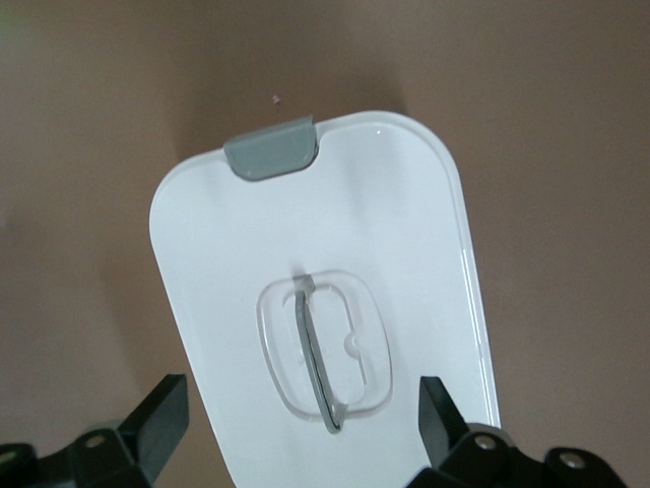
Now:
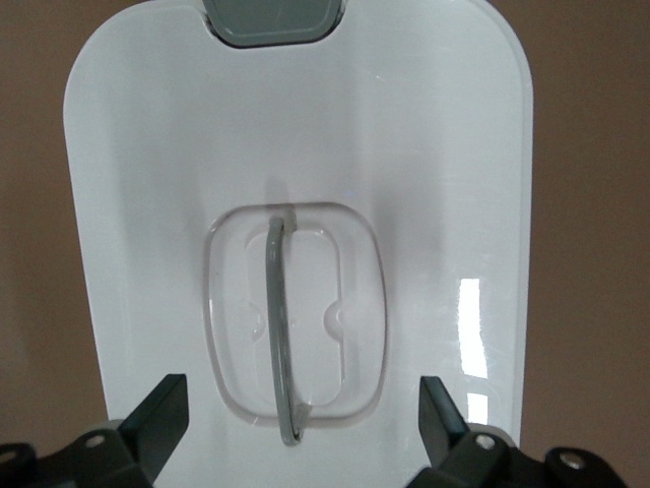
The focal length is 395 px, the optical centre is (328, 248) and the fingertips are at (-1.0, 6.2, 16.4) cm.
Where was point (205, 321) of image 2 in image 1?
[265, 357]
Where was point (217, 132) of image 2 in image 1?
[252, 236]
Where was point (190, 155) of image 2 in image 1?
[236, 253]
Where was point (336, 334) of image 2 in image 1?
[354, 355]
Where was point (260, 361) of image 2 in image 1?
[306, 379]
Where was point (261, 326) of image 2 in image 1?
[303, 356]
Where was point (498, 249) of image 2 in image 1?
[451, 284]
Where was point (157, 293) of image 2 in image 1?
[230, 343]
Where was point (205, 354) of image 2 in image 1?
[269, 378]
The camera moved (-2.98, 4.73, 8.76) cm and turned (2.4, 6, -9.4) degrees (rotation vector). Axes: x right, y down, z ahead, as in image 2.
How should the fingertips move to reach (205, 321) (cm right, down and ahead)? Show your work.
Same point in image 1: (265, 357)
Lens distortion: small
With the camera's turn undone = (265, 357) rotated by (-2.4, -6, 9.4) degrees = (202, 362)
Parallax in y = 362 − 321 = 41 px
Pixels from centre = 362 − 248 = 114 px
Depth = (focal length × move down − pixels from centre × move ahead) ÷ parallax = (395 × 4.73 − 114 × 8.76) ÷ 41 = (1868.35 − 998.64) ÷ 41 = 869.71 ÷ 41 = 21.2 cm
Right of the camera = (x − centre x) × depth ÷ focal length = (205 − 328) × 21.2 ÷ 395 = -6.6 cm
Down from the camera = (y − centre y) × depth ÷ focal length = (321 − 248) × 21.2 ÷ 395 = 3.9 cm
From the fingertips = (right, down, depth) − fingertips = (-6.6, 3.9, 21.2) − (-1.0, 6.2, 16.4) = (-5.6, -2.3, 4.8) cm
Between the fingers? no
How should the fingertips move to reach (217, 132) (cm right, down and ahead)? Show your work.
Same point in image 1: (252, 236)
Lens distortion: small
With the camera's turn undone = (252, 236) rotated by (-2.4, -6, 9.4) degrees = (210, 236)
Parallax in y = 236 − 132 = 104 px
Pixels from centre = 236 − 248 = -12 px
Depth = (focal length × move down − pixels from centre × move ahead) ÷ parallax = (395 × 4.73 − (-12) × 8.76) ÷ 104 = (1868.35 − (-105.12)) ÷ 104 = 1973.47 ÷ 104 = 19.0 cm
Right of the camera = (x − centre x) × depth ÷ focal length = (217 − 328) × 19.0 ÷ 395 = -5.3 cm
Down from the camera = (y − centre y) × depth ÷ focal length = (132 − 248) × 19.0 ÷ 395 = -5.6 cm
From the fingertips = (right, down, depth) − fingertips = (-5.3, -5.6, 19.0) − (-1.0, 6.2, 16.4) = (-4.3, -11.8, 2.6) cm
Between the fingers? no
